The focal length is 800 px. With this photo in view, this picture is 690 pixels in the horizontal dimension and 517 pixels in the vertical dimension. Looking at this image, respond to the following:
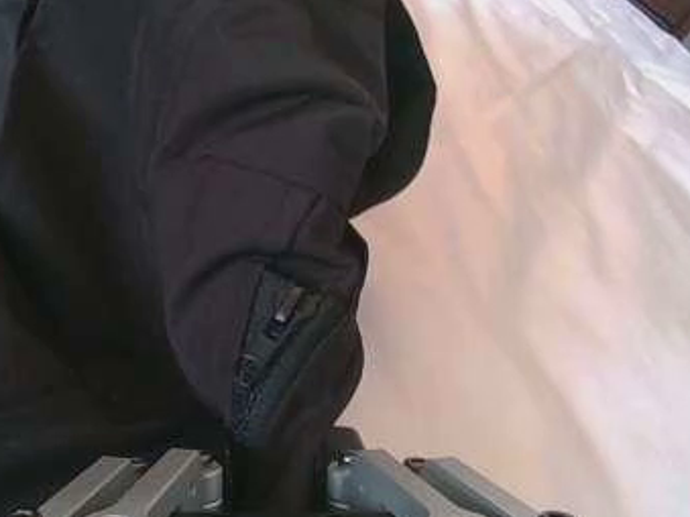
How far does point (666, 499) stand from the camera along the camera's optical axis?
374 mm

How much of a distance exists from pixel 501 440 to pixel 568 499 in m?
0.035

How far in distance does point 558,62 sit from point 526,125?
0.251 metres

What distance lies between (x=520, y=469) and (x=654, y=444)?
0.100 m

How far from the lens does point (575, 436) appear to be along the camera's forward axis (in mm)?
368

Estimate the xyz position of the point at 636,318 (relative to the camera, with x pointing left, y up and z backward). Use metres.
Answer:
(-0.162, -0.034, -0.478)

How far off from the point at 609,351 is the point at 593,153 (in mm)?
273

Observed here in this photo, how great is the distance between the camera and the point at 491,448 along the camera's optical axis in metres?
0.328

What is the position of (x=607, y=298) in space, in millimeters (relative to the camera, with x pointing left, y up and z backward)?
(-145, -22, -475)

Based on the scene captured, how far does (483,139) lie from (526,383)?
0.201m

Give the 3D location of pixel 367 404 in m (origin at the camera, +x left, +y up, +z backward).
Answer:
(-0.008, -0.054, -0.302)

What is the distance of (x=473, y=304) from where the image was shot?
389 millimetres

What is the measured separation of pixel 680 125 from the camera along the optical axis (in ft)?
3.050

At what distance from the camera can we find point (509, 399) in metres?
0.357

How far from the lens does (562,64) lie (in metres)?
0.820

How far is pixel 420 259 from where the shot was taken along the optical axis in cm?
38.6

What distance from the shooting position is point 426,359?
340 mm
